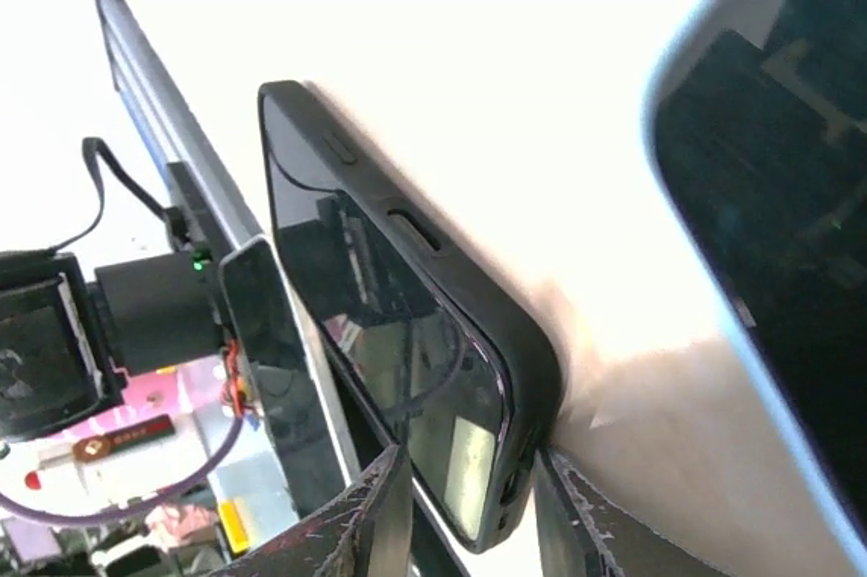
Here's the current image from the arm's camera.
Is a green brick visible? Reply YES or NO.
NO
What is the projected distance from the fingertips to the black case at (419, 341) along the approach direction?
about 3.0 centimeters
